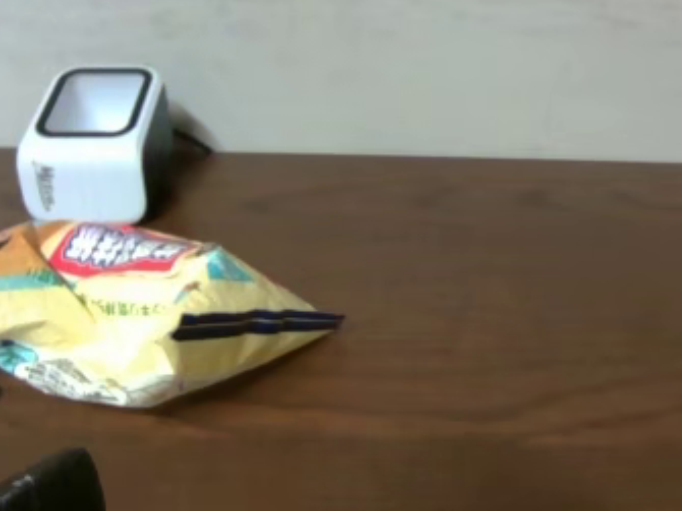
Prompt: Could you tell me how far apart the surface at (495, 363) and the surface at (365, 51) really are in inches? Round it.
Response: 13 in.

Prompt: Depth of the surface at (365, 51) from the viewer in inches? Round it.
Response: 22 in.

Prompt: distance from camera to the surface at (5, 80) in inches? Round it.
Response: 25 in.

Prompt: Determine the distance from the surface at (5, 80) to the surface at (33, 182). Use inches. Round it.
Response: 7 in.

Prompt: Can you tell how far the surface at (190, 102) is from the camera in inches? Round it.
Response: 24 in.

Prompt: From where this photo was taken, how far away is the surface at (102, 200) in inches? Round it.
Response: 20 in.

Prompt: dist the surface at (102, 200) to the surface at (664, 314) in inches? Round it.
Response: 16 in.

